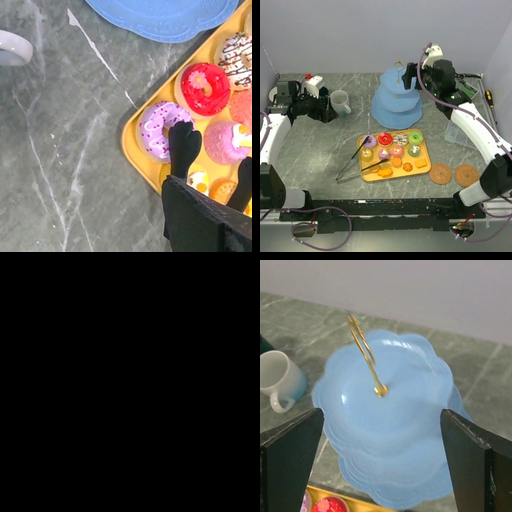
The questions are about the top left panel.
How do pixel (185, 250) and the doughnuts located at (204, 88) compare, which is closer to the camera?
pixel (185, 250)

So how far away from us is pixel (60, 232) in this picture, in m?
0.318m

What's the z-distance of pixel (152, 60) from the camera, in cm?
39.0cm

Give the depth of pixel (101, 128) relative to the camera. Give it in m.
0.353m

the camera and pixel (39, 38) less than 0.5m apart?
yes

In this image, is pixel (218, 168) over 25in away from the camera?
no

